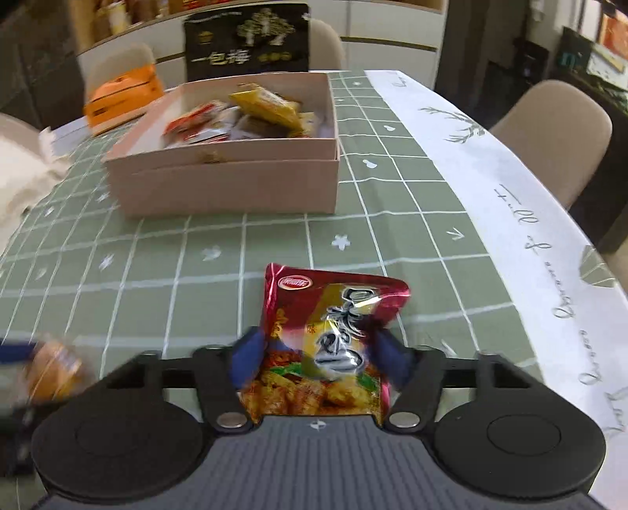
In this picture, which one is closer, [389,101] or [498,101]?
[389,101]

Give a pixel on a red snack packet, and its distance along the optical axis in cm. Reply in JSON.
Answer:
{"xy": [329, 345], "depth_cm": 13.0}

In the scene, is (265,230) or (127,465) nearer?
(127,465)

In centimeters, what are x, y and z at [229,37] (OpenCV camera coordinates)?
(-15.4, -39.8, 38.1)

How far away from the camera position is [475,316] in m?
0.178

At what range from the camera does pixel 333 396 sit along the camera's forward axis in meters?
0.118

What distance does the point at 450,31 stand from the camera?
185.0cm

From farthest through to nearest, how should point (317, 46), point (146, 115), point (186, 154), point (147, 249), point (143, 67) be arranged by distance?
point (317, 46), point (143, 67), point (146, 115), point (147, 249), point (186, 154)

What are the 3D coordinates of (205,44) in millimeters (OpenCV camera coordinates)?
(-202, -396, 388)

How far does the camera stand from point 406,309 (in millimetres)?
182

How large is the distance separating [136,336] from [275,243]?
121mm

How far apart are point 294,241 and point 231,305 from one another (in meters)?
0.068

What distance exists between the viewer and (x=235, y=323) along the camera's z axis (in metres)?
0.176

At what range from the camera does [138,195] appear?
0.695ft

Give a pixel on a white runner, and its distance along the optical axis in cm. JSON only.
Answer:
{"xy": [509, 215], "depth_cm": 24.3}

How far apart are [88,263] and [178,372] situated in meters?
0.207

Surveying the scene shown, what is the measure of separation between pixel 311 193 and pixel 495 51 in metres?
3.001

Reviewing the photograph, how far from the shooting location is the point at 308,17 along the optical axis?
0.364m

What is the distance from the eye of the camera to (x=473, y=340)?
0.548ft
